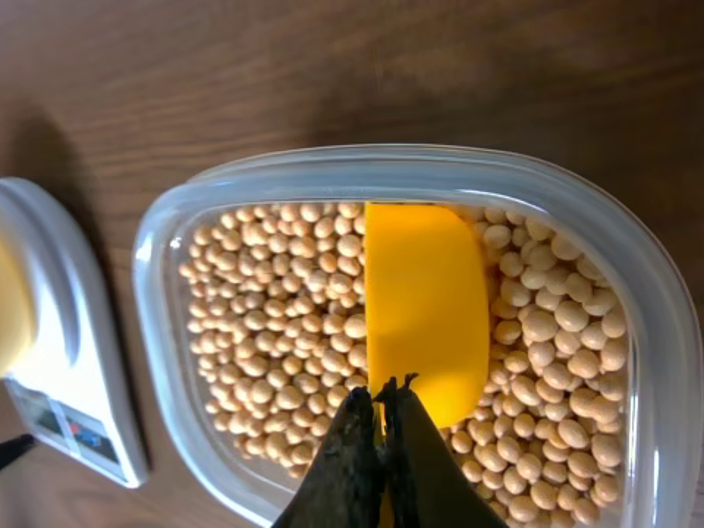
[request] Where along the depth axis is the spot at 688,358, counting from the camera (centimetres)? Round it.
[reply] ~8 cm
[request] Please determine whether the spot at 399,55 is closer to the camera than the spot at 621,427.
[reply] no
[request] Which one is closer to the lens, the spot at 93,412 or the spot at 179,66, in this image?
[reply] the spot at 179,66
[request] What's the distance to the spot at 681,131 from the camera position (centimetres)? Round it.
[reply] ~13 cm
